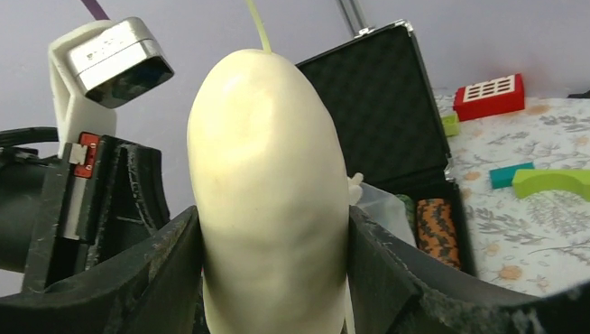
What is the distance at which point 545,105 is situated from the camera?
597mm

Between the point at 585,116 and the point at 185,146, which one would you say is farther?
the point at 185,146

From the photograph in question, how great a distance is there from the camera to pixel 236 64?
108 mm

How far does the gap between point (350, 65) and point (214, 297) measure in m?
0.473

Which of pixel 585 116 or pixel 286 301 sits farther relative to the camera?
pixel 585 116

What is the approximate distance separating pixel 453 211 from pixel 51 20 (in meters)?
0.620

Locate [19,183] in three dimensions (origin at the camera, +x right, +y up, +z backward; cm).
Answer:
(-13.5, -0.8, -18.2)

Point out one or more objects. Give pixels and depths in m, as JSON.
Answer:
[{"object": "white radish", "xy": [268, 218], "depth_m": 0.108}]

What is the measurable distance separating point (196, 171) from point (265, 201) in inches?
0.90

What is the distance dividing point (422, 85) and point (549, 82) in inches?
9.94

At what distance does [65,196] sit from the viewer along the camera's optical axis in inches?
6.73

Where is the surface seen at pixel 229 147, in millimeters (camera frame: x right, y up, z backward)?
(-18, 5, -106)

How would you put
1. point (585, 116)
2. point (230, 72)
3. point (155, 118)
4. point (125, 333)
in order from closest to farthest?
point (125, 333) → point (230, 72) → point (585, 116) → point (155, 118)

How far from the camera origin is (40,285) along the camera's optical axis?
0.166m

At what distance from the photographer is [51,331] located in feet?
0.155

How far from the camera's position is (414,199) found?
50.4cm

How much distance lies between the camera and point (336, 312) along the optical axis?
5.18 inches

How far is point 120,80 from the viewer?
0.189m
